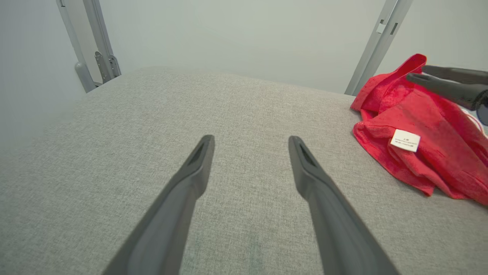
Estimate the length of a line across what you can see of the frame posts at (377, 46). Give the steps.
Real size ≈ 7.5 cm
Opposite edges: (367, 41), (387, 51)
Size in pixels = sqrt((387 - 367)^2 + (51 - 41)^2) = 22 px
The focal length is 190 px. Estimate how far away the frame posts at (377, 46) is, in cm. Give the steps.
Distance from the camera = focal length * real size / size in pixels = 190 * 7.5 / 22 = 64.8 cm
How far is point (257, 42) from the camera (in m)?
0.655
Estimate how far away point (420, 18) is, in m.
0.527
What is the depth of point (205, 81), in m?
0.384
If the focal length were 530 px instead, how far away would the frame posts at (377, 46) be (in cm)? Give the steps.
Distance from the camera = focal length * real size / size in pixels = 530 * 7.5 / 22 = 180.7 cm
